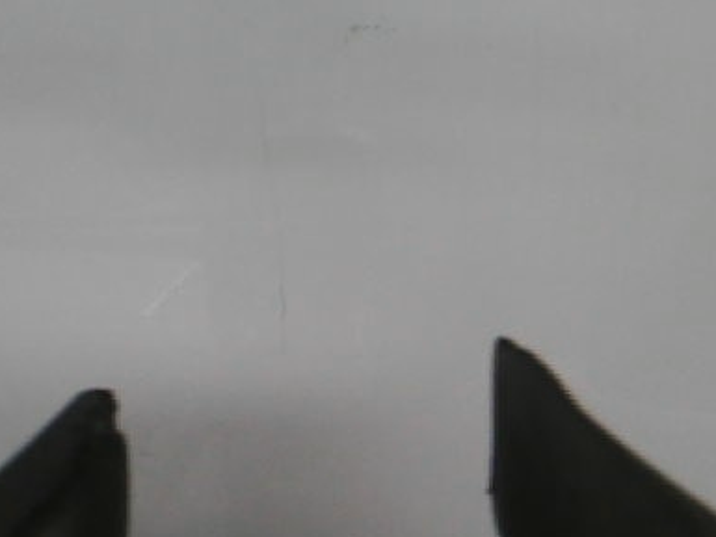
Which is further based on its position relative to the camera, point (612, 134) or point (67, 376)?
point (67, 376)

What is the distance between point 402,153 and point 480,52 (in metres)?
0.038

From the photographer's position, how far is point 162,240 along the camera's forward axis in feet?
0.967

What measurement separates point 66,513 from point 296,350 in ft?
0.733

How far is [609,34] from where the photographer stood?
0.262 metres

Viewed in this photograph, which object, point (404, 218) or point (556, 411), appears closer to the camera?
point (556, 411)

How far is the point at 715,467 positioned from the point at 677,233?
0.103m

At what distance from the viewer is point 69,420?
0.330ft

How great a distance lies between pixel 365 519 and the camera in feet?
1.193

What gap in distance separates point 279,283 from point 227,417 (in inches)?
2.42

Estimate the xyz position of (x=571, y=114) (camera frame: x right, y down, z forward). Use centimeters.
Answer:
(6.3, -4.6, 27.5)

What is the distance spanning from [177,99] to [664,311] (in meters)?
0.174

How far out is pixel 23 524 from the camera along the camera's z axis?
8.4cm

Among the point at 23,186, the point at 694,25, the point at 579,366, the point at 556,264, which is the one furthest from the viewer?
the point at 579,366

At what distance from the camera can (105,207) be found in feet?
0.943

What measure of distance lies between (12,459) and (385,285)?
219mm

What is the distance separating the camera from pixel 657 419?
1.112ft

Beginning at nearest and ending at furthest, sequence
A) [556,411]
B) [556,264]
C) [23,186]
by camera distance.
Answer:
[556,411] → [23,186] → [556,264]

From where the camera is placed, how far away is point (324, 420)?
337 millimetres

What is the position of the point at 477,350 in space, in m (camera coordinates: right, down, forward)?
(0.041, 0.028, 0.321)

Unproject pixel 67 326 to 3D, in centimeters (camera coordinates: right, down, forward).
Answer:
(-10.0, 2.0, 31.2)

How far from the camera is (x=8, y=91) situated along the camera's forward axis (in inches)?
10.47

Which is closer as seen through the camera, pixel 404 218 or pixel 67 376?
pixel 404 218
